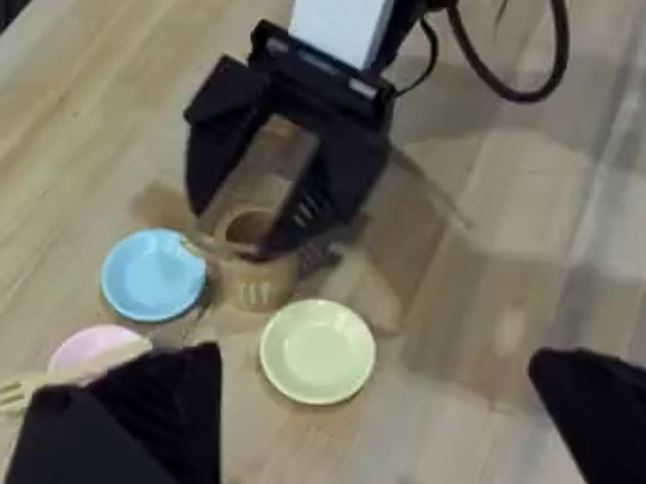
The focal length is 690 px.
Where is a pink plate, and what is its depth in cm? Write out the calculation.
Pixel: (100, 338)
Opposite edges: (50, 359), (127, 328)
Span in pixels = √((127 − 50)² + (359 − 328)²) = 83 px
Actual span ≈ 5.9 cm
Distance = focal length × actual span / span in pixels = 690 × 5.9 / 83 = 49.0 cm
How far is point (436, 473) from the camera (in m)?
0.447
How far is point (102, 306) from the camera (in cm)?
51.7
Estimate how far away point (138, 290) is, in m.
0.516
